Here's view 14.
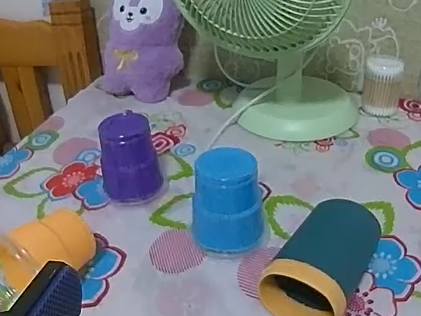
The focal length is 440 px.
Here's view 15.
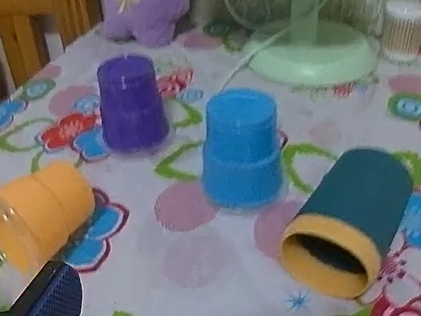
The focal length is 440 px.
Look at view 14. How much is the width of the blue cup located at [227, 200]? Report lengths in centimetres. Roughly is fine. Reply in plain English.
My estimate is 6 centimeters.
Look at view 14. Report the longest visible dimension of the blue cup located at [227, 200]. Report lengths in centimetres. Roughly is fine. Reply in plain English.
Looks like 9 centimeters.
